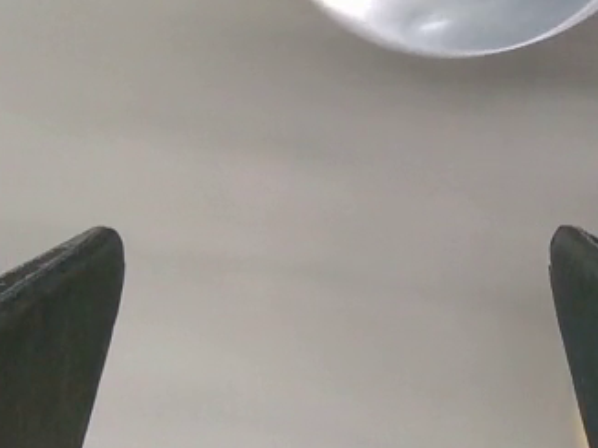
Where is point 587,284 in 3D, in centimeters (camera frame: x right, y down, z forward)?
(5.2, 1.1, 12.6)

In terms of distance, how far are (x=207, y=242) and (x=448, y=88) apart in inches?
4.09

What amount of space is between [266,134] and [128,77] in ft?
0.160

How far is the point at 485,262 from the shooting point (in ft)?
0.825

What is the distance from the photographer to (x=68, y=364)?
0.126m

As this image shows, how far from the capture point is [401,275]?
0.260m

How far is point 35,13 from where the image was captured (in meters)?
0.231

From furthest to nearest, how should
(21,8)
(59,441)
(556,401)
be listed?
(556,401) → (21,8) → (59,441)

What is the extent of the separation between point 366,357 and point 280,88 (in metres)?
0.113

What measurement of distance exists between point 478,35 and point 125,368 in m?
0.216

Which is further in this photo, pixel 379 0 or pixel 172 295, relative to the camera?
pixel 172 295

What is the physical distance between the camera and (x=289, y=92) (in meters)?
0.230

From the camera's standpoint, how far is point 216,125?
241 millimetres

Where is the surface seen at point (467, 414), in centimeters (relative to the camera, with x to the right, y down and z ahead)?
(6.7, 7.5, 28.9)

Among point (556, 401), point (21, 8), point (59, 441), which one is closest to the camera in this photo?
point (59, 441)

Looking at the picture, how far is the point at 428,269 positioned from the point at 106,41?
0.134 m

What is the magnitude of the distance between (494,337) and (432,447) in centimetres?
6.2

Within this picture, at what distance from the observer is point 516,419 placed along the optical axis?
28.6 cm

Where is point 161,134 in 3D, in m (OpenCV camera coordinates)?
(-0.046, -0.031, 0.246)

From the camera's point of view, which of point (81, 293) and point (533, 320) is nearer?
point (81, 293)

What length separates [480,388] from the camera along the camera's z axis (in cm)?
28.1

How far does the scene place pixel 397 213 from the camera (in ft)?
0.810

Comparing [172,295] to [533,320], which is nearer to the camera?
[533,320]
